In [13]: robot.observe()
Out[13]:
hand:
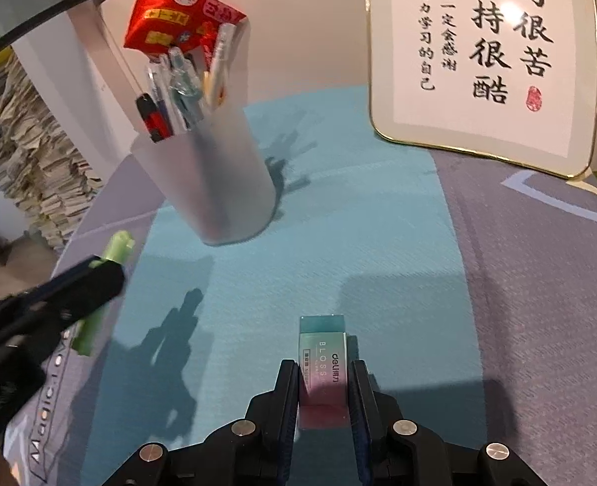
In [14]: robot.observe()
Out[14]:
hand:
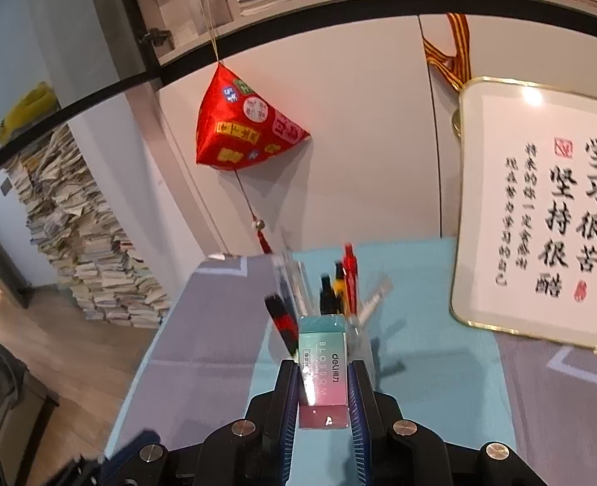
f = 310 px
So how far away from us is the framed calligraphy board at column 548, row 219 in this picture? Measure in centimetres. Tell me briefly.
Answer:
Depth: 20.6cm.
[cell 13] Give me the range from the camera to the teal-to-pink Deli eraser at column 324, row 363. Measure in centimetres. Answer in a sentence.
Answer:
The depth is 11.4cm.
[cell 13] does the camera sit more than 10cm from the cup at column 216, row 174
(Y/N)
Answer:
Y
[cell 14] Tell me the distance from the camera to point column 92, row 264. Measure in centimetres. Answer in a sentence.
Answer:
Point column 92, row 264 sits about 108.6cm away.
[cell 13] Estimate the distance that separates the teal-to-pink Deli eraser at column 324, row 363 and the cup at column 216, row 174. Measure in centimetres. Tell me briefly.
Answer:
Looks like 12.5cm.
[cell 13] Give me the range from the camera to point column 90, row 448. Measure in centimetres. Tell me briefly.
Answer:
Maybe 14.5cm.
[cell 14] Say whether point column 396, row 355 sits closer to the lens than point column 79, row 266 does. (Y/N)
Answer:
Y
